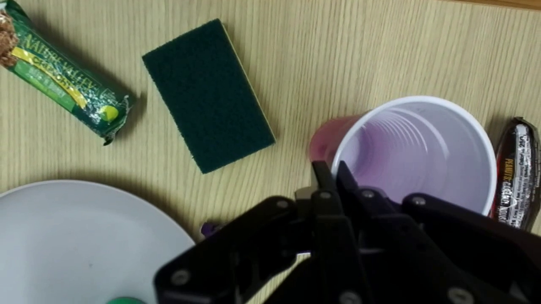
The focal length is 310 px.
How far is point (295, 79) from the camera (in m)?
0.269
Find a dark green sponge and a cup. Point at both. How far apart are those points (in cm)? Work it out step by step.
Dark green sponge: pixel (194, 68), depth ≈ 24.9 cm
Cup: pixel (412, 147), depth ≈ 20.8 cm
Gap in the image plane ≈ 16.9 cm
Depth gap = 24.9 − 20.8 = 4.1 cm
Straight-line distance = √(gap in the image plane² + depth gap²) = √(16.9² + 4.1²) = 17.4 cm
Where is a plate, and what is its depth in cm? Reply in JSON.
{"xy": [89, 240], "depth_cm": 29.3}
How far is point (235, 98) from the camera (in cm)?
25.2
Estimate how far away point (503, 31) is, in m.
0.260
